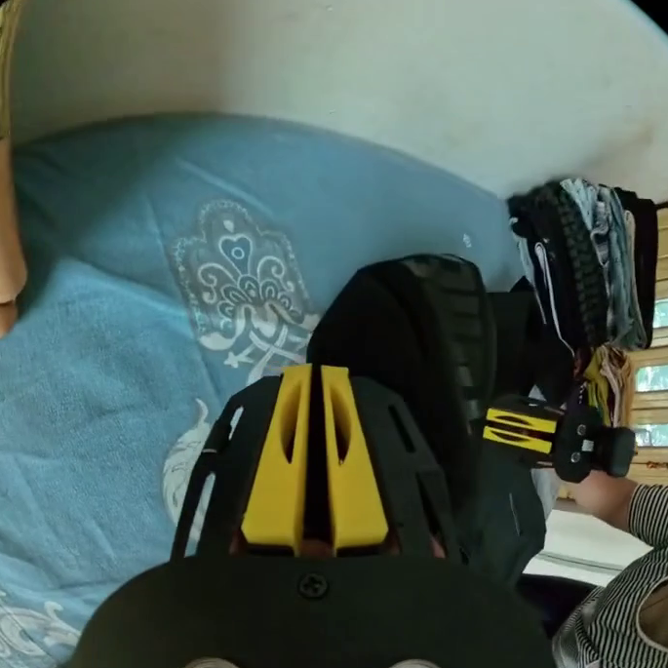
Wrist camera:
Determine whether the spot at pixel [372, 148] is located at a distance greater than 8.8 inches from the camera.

Yep.

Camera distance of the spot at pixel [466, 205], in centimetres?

62.2 centimetres.

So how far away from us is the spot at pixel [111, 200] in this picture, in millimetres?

197 millimetres.

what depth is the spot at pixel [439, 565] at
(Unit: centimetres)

4.3 centimetres.

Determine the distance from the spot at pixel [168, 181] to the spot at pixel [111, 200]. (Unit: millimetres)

61 millimetres.

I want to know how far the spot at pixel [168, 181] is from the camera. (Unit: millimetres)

233 millimetres.

